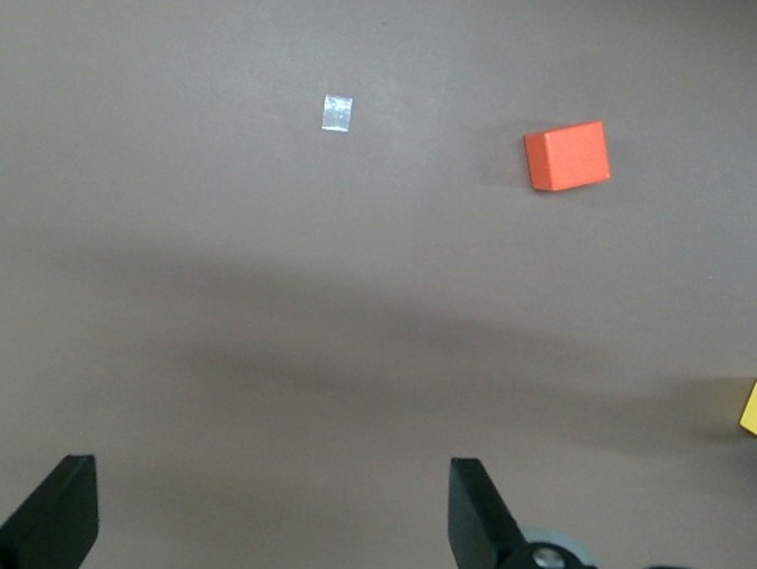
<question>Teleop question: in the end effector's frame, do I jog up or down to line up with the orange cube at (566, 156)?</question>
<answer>The gripper should go up.</answer>
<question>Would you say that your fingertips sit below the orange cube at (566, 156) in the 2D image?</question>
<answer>Yes.</answer>
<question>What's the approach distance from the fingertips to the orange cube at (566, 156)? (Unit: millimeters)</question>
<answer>337mm.</answer>
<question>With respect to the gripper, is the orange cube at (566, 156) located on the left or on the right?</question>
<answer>I'd say right.</answer>
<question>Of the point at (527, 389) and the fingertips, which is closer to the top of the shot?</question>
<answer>The point at (527, 389) is closer to the top edge than the fingertips.</answer>
